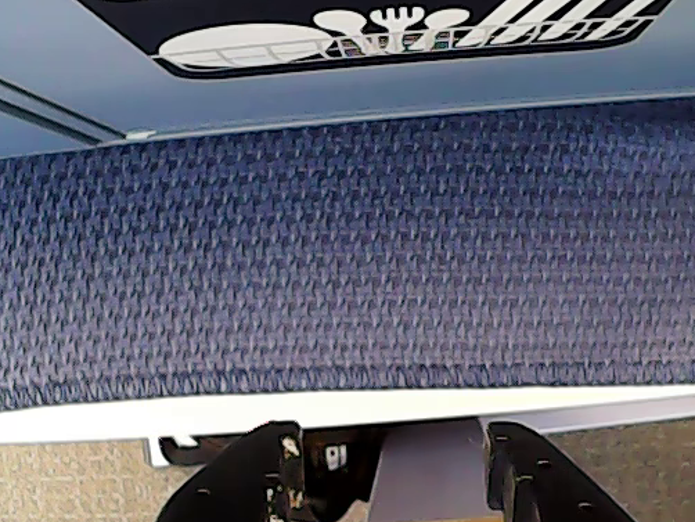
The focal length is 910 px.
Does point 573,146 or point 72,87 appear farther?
point 573,146

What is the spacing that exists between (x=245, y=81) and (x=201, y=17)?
6.0 cm

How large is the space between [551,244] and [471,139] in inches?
2.02

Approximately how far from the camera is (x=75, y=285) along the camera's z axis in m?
0.363

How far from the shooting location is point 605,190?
0.347m

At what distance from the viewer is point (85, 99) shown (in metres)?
0.297

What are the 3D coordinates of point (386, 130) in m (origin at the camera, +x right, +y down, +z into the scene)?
(0.015, -0.050, 0.351)

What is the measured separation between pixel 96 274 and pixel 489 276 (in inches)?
6.11

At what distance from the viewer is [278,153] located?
354 millimetres

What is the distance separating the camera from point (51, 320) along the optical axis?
0.365m

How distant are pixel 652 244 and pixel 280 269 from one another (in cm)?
14.6

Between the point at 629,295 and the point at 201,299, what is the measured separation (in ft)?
0.552

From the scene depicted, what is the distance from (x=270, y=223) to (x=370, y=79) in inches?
3.20

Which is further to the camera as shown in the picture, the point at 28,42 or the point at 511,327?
the point at 511,327

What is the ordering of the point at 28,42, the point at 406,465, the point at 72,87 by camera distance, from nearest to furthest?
the point at 28,42 → the point at 72,87 → the point at 406,465

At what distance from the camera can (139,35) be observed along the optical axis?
242 mm

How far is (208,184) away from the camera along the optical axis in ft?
1.168

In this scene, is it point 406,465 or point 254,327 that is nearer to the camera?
point 254,327

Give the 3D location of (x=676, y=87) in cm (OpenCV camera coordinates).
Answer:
(12.3, -6.5, 32.9)

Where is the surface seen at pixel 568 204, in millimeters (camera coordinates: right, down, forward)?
(86, -22, 348)

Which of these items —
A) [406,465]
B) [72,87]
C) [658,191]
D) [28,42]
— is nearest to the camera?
[28,42]

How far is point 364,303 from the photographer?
35.5 centimetres

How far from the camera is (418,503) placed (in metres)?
0.438
